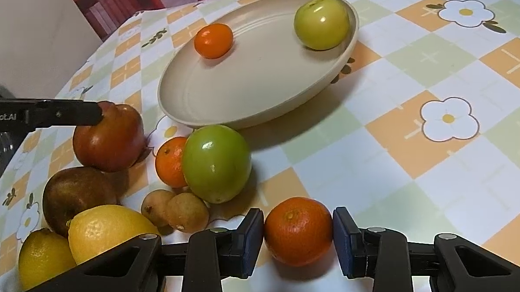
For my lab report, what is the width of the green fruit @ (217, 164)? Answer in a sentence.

It measures about 4.4 cm.

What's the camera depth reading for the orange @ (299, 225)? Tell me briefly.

About 13.5 cm.

